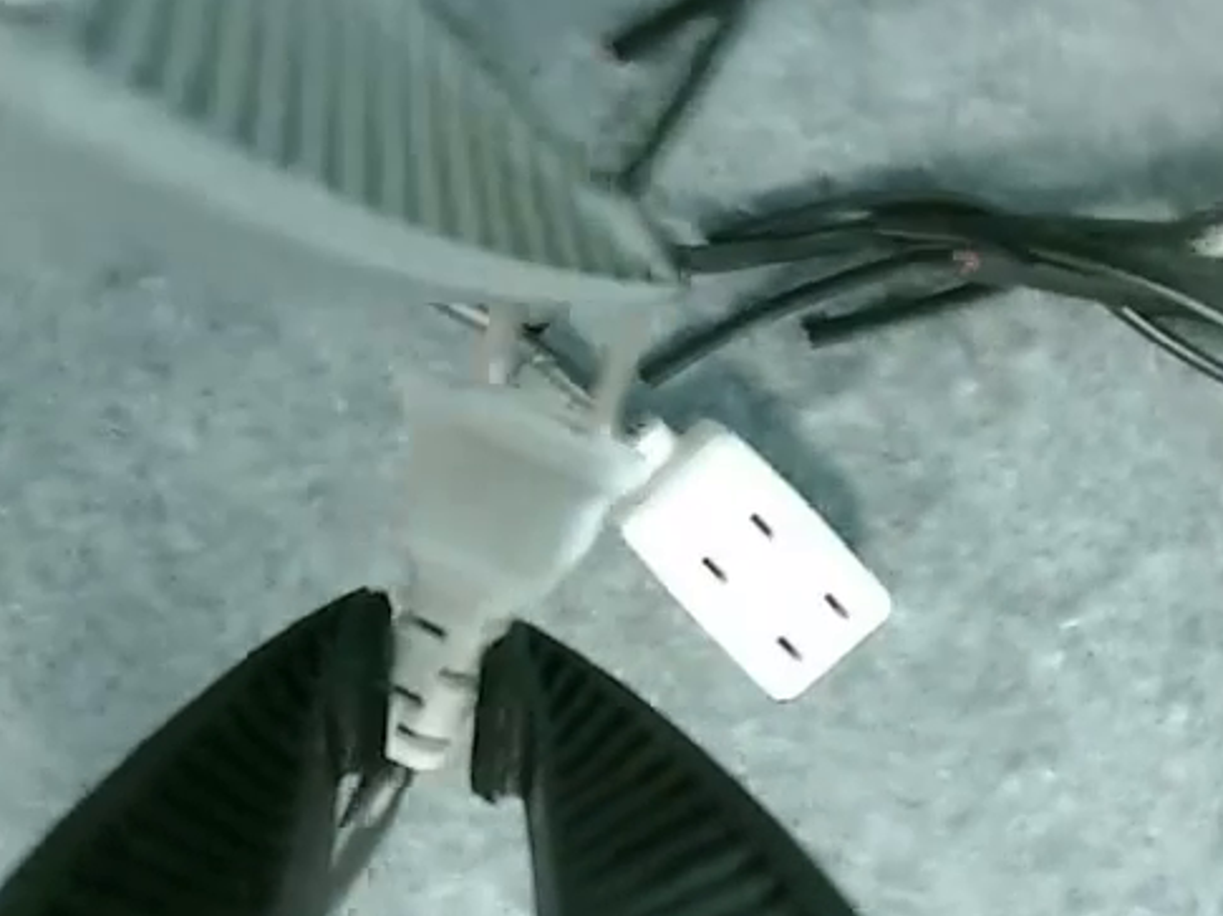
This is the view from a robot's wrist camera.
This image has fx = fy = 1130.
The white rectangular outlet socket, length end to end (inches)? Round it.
2 inches
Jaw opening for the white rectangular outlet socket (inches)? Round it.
1 inch
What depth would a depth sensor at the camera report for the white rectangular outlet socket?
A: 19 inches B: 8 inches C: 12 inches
B
